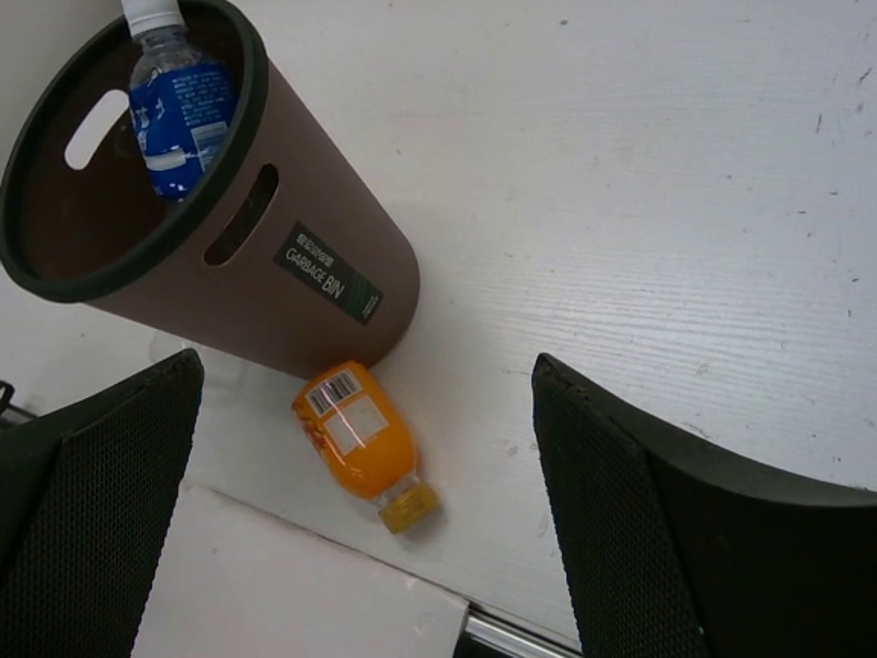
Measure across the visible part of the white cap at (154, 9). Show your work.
Actual size ≈ 3.0 cm
Opposite edges: (125, 17), (176, 4)
Size in pixels = √((176 − 125)² + (17 − 4)²) = 53 px
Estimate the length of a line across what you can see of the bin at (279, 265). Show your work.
Actual size ≈ 16.1 cm
Opposite edges: (181, 335), (266, 55)
Size in pixels = √((266 − 181)² + (335 − 55)²) = 293 px
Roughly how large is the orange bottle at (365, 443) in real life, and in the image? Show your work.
Actual size ≈ 11.8 cm
Opposite edges: (322, 374), (415, 522)
Size in pixels = √((415 − 322)² + (522 − 374)²) = 175 px
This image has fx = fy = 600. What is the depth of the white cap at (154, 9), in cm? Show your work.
Depth = focal length × actual size ÷ size in pixels = 600 × 3.0 ÷ 53 = 34.0 cm
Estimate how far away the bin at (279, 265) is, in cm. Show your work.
Depth = focal length × actual size ÷ size in pixels = 600 × 16.1 ÷ 293 = 33.0 cm
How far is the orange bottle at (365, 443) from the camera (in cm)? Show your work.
Depth = focal length × actual size ÷ size in pixels = 600 × 11.8 ÷ 175 = 40.5 cm
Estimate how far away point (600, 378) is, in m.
0.41
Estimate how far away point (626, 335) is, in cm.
40.8
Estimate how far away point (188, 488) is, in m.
0.53
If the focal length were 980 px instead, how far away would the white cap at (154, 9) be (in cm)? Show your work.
Depth = focal length × actual size ÷ size in pixels = 980 × 3.0 ÷ 53 = 55.5 cm
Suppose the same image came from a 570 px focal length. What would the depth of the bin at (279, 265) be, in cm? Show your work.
Depth = focal length × actual size ÷ size in pixels = 570 × 16.1 ÷ 293 = 31.3 cm
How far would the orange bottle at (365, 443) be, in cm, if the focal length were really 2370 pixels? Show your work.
Depth = focal length × actual size ÷ size in pixels = 2370 × 11.8 ÷ 175 = 159.8 cm
